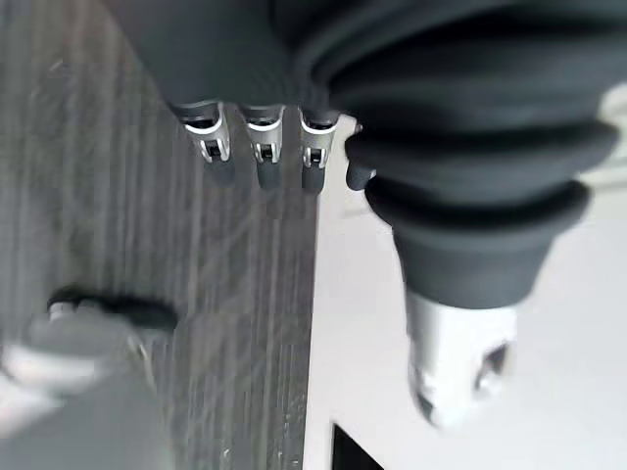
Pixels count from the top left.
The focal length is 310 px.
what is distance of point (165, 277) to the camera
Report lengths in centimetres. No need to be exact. Estimated at 55cm.
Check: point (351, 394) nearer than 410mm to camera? No
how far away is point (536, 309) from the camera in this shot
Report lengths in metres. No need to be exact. Somewhere near 0.29m.
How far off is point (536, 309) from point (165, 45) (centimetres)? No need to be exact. Best guess: 34cm.
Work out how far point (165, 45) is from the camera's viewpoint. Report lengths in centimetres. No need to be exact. 6cm, roughly.
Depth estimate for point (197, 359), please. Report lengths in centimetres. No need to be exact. 58cm.
